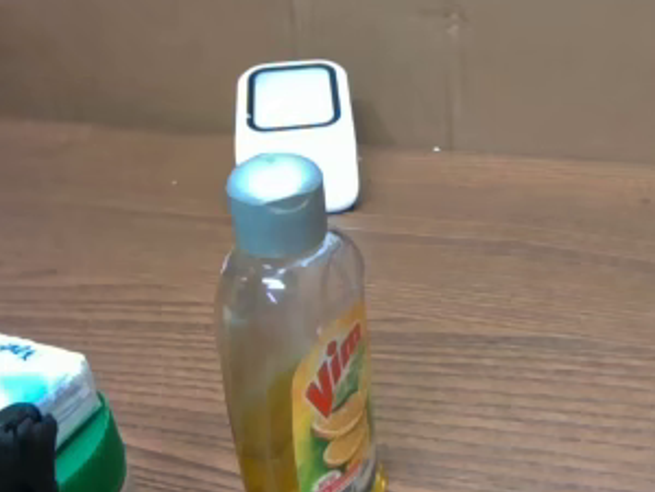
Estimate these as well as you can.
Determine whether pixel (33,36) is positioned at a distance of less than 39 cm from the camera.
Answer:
nope
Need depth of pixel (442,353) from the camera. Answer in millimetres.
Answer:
397 mm
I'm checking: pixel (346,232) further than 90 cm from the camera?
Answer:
nope
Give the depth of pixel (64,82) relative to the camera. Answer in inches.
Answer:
31.0 in
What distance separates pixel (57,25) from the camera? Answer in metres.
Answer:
0.753 m
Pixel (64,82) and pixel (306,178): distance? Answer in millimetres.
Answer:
636 mm
